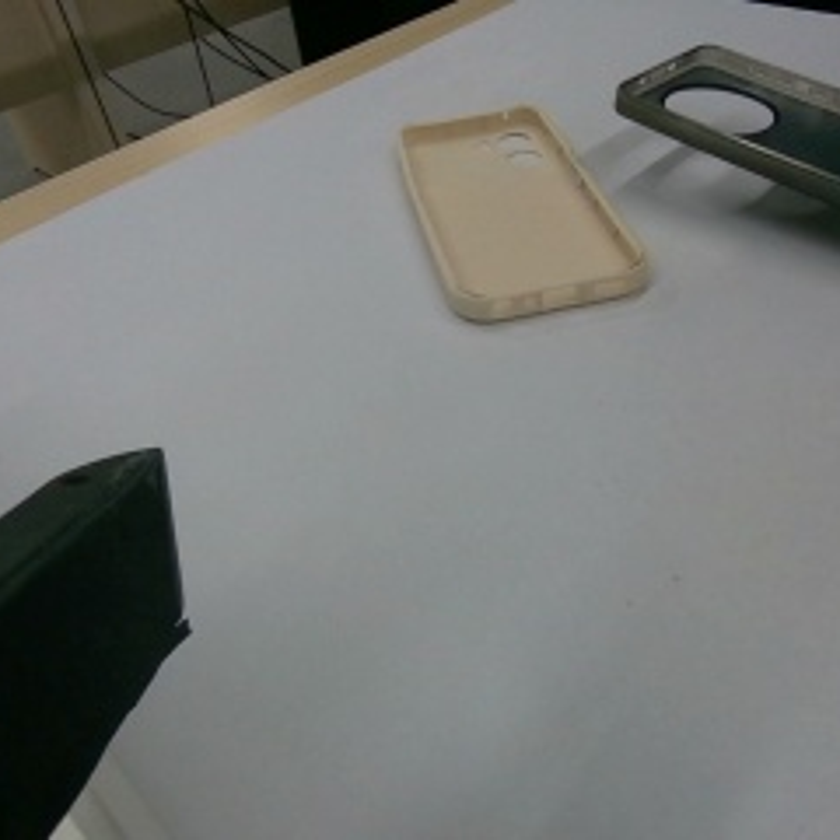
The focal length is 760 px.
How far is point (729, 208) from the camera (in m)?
0.346
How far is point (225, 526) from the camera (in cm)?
23.4
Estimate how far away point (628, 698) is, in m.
0.186
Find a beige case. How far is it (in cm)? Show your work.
Pixel: (537, 253)
Edge pixels: (426, 229), (601, 194)
Apparent span = √((601 − 426)² + (229 − 194)²) = 178 px
Physical span ≈ 8.2 cm
Depth = focal length × physical span ÷ apparent span = 760 × 8.2 ÷ 178 = 35.0 cm
